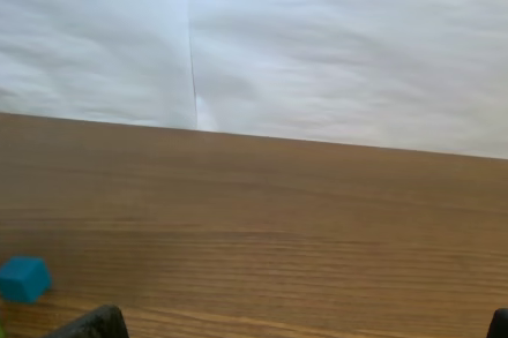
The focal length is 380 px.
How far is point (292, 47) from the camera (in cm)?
55.3
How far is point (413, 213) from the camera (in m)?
0.466
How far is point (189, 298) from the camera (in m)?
0.327
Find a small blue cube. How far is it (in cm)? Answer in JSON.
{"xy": [22, 280], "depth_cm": 29.9}
